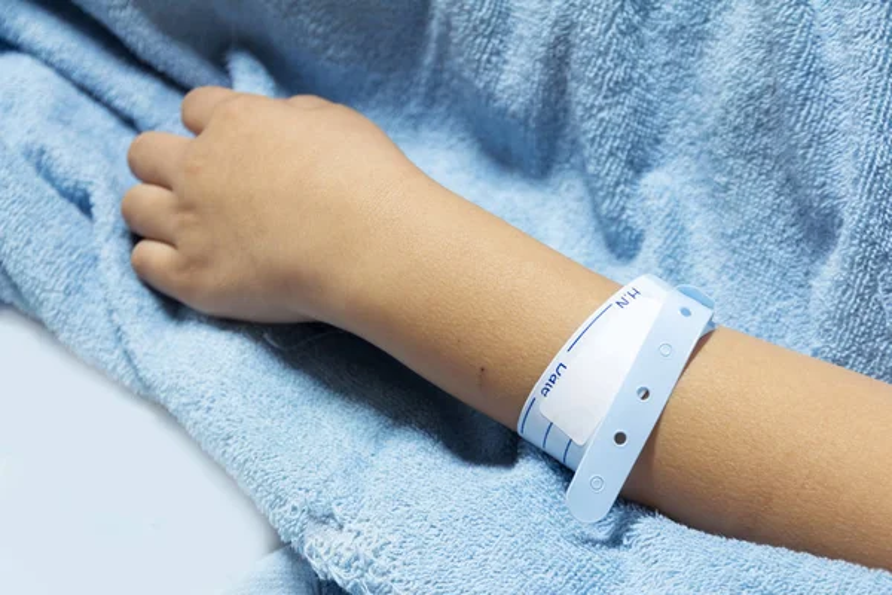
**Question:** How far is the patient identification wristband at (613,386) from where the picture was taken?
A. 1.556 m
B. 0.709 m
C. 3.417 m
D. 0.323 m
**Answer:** D. 0.323 m

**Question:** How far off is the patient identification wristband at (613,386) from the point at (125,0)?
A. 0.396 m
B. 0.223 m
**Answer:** B. 0.223 m

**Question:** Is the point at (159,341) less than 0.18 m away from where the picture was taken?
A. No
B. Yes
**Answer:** A. No

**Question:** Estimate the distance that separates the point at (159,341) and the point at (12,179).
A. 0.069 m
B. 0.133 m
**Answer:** A. 0.069 m

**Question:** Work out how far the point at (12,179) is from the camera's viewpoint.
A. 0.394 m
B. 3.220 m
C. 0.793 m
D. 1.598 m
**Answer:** A. 0.394 m

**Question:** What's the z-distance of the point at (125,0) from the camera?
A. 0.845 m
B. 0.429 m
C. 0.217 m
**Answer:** B. 0.429 m

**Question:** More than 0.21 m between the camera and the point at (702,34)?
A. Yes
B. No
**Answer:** A. Yes

